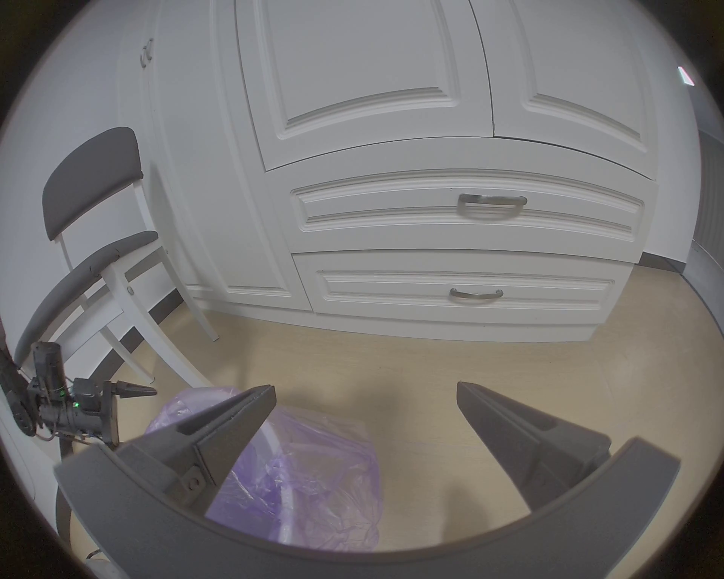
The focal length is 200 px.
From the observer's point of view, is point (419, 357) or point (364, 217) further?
point (419, 357)

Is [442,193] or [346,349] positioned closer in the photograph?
[442,193]

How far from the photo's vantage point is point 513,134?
0.19 meters

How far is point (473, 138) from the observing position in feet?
0.69

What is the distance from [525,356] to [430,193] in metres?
0.45

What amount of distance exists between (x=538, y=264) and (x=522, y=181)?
6.33 inches

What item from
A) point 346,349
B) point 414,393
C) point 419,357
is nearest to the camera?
point 414,393

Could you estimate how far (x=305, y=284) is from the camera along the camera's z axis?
478 mm

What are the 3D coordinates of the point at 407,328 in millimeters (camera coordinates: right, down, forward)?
(117, 97, 486)

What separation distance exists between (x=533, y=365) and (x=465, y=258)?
1.086 feet

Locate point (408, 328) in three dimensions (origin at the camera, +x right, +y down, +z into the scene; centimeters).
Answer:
(11.9, 9.9, 48.7)

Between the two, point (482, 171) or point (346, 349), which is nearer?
point (482, 171)

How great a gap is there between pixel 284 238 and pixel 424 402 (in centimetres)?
46.3

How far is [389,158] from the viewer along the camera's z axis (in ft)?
0.86

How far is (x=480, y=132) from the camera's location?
0.674 feet

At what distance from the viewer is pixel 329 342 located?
54.6 centimetres

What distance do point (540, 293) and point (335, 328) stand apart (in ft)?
1.71

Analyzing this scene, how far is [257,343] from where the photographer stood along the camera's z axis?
578 mm

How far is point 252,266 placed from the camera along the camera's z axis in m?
0.50

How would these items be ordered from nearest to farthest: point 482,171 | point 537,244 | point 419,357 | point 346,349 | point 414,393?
point 482,171 < point 537,244 < point 414,393 < point 419,357 < point 346,349

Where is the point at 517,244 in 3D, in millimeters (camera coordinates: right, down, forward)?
(266, -77, 276)

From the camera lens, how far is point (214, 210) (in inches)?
16.20

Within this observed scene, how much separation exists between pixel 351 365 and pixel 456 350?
268mm
